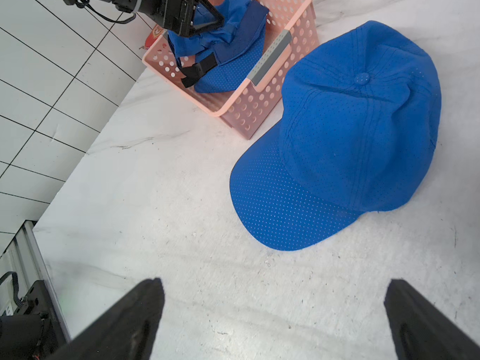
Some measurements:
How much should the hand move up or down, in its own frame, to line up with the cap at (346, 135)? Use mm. About 7 mm up.
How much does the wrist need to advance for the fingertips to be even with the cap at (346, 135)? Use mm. The cap at (346, 135) is 141 mm ahead.
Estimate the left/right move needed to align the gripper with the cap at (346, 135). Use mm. Roughly 66 mm to the right for the cap at (346, 135).
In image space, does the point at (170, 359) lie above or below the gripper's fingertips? In the image, the point at (170, 359) is below the gripper's fingertips.
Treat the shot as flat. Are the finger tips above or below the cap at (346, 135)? The finger tips appear below the cap at (346, 135) in the shot.
